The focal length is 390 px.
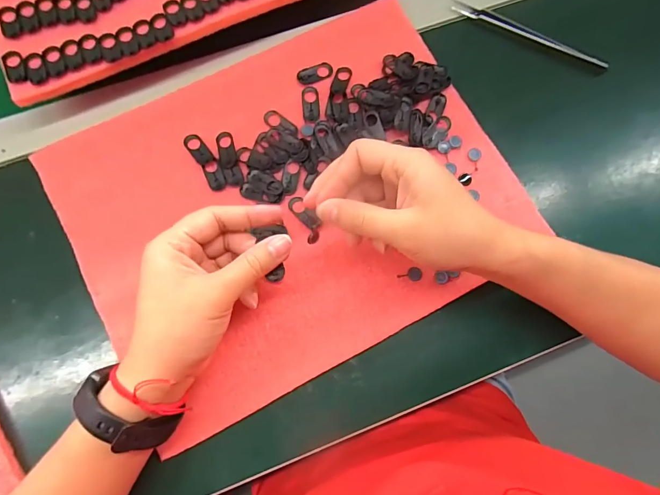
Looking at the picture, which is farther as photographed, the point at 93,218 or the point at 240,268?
the point at 93,218

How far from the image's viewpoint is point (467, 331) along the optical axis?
0.975 ft

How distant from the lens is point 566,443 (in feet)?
1.678

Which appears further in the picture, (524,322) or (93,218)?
(93,218)

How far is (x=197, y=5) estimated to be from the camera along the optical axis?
322 mm

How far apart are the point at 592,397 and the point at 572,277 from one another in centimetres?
34.6

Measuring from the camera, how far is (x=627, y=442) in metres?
0.446

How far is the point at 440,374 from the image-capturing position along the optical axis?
0.981 ft

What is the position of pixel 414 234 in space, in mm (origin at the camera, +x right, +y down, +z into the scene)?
(50, -7, 229)

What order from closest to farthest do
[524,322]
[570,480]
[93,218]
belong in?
[570,480] → [524,322] → [93,218]

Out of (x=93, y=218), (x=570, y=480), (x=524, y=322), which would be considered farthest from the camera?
(x=93, y=218)

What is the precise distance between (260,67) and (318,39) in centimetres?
5.7

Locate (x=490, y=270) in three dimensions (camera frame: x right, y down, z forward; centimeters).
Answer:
(9.9, 1.4, 23.6)

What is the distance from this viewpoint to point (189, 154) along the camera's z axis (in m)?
0.326

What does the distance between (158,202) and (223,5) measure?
167 millimetres

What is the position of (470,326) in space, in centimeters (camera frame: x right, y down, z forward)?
(10.9, 6.1, 29.7)

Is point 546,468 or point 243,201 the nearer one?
point 546,468

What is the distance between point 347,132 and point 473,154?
0.108m

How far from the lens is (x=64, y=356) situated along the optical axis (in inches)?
11.89

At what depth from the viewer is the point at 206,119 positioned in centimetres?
33.1

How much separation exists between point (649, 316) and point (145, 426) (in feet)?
1.075

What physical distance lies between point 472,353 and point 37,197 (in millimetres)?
368

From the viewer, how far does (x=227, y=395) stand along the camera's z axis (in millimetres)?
286
